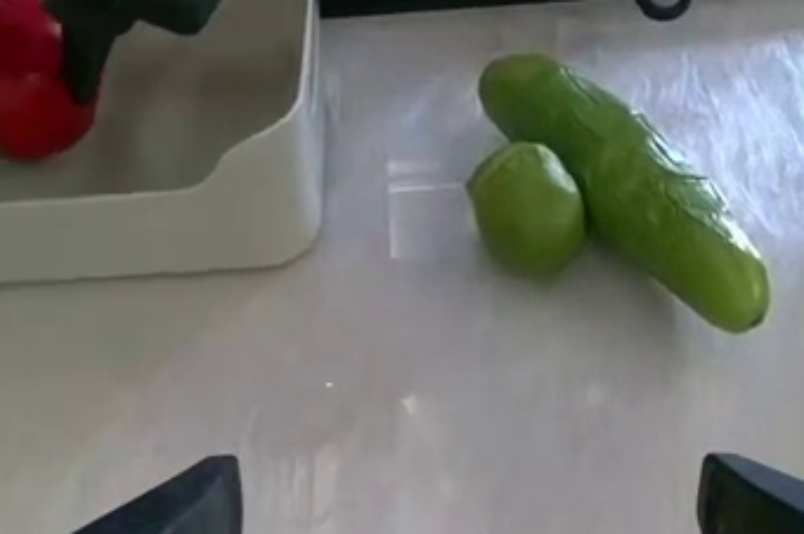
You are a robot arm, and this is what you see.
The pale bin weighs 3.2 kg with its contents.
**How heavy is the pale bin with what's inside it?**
The pale bin weighs 3.2 kg with its contents.

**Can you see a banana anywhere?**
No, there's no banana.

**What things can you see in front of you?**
I can see a cucumber, a round green fruit like a lime, and a pale bin with something red and something dark in it, all on a light surface.

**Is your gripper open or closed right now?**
It's open.

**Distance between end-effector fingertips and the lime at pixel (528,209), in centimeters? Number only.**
21

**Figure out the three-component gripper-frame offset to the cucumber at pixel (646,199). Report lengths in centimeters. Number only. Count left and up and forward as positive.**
(-8, 1, 20)

